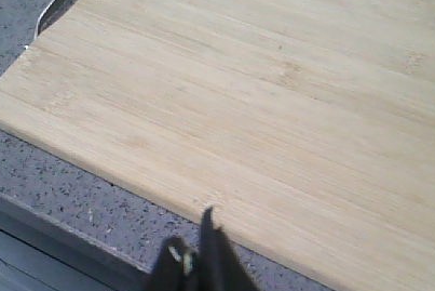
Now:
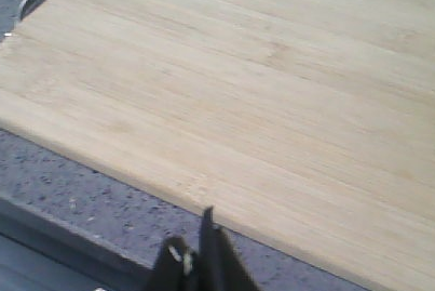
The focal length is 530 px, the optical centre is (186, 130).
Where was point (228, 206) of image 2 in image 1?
[243, 224]
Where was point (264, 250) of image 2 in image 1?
[276, 269]
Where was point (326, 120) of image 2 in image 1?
[338, 142]
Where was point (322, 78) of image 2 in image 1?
[335, 99]
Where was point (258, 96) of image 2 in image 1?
[272, 116]
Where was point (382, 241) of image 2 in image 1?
[392, 264]
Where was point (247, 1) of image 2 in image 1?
[262, 20]
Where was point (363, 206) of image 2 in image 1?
[373, 228]
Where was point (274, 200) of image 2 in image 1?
[287, 220]
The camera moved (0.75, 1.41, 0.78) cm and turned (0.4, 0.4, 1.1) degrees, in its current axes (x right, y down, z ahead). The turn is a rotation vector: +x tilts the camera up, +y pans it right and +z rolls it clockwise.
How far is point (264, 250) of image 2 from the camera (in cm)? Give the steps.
Same point in image 1: (276, 269)
Lens distortion: small
With the camera's turn undone = (276, 269) rotated by (-0.4, -0.4, -1.1) degrees = (275, 271)
Parallax in y = 271 − 250 = 21 px
Pixels from centre = 271 − 130 = 141 px
Depth = (focal length × move down − pixels from centre × move ahead) ÷ parallax = (530 × 1.41 − 141 × 0.78) ÷ 21 = (747.3 − 109.98) ÷ 21 = 637.32 ÷ 21 = 30.3 cm
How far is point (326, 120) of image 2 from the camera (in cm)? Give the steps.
Same point in image 1: (338, 142)
Lens distortion: small
With the camera's turn undone = (338, 142) rotated by (-0.4, -0.4, -1.1) degrees = (334, 143)
Parallax in y = 143 − 120 = 23 px
Pixels from centre = 143 − 130 = 13 px
Depth = (focal length × move down − pixels from centre × move ahead) ÷ parallax = (530 × 1.41 − 13 × 0.78) ÷ 23 = (747.3 − 10.14) ÷ 23 = 737.16 ÷ 23 = 32.1 cm
